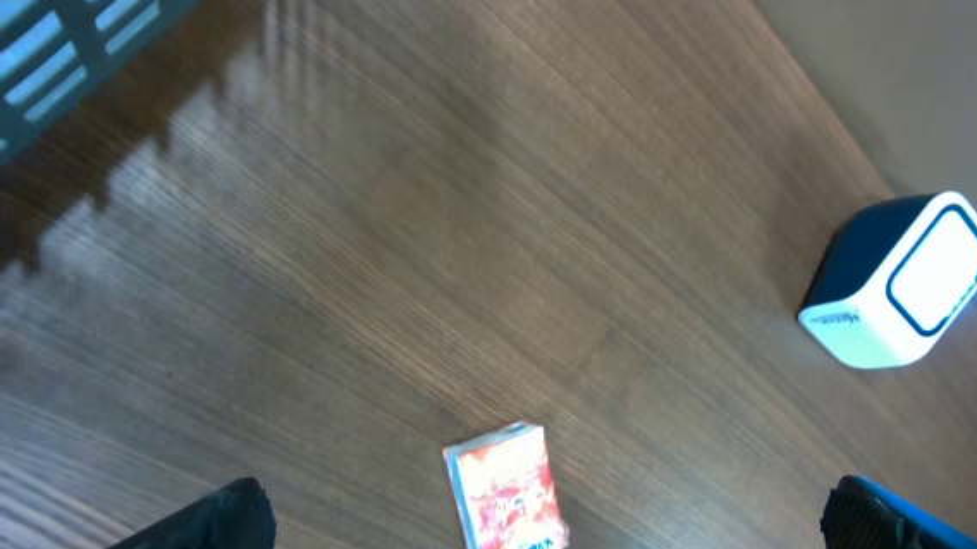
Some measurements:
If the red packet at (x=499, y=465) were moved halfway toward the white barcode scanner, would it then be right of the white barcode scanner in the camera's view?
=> no
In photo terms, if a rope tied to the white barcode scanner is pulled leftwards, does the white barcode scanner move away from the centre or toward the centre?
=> toward the centre
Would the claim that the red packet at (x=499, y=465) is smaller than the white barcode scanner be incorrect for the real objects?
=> no
